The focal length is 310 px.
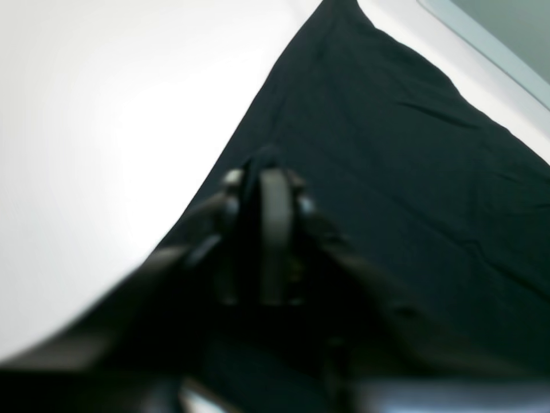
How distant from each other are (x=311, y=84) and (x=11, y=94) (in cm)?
24.1

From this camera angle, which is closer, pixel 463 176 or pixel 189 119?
pixel 189 119

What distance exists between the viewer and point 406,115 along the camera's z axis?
1.123 ft

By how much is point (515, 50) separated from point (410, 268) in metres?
0.475

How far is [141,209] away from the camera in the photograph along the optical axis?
19.9cm

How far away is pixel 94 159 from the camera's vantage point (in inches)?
7.87

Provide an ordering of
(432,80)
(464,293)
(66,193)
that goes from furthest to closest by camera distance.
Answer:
(432,80) > (464,293) > (66,193)

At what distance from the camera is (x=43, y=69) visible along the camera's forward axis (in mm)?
211

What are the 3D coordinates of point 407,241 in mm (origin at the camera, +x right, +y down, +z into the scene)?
(112, 30, 273)

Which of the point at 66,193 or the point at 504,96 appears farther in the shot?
the point at 504,96

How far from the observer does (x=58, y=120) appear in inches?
7.91

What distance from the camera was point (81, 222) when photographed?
0.597 ft

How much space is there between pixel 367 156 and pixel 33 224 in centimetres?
26.4

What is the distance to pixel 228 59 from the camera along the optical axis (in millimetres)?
280

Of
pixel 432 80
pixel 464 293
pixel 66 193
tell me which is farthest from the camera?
pixel 432 80

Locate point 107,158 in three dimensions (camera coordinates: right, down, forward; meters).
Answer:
(-0.113, -0.033, 0.204)

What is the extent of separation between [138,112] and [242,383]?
0.197m

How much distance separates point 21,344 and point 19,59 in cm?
18.9

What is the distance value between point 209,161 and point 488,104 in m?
0.390

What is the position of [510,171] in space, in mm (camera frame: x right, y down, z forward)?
(274, -41, 378)

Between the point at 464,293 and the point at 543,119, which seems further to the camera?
the point at 543,119

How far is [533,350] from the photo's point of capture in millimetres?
279

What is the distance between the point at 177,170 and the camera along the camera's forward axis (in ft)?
0.720
